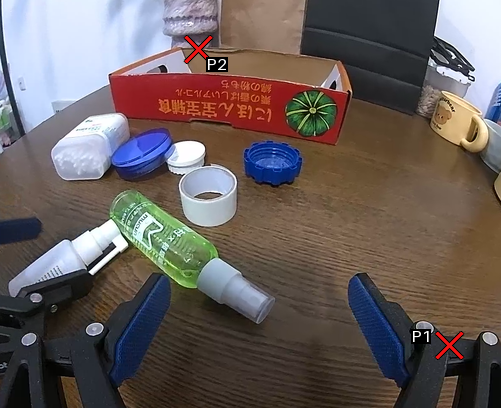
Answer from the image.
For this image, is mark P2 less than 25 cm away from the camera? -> No
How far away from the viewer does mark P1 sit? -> 5.7 cm
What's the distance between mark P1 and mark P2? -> 56.1 cm
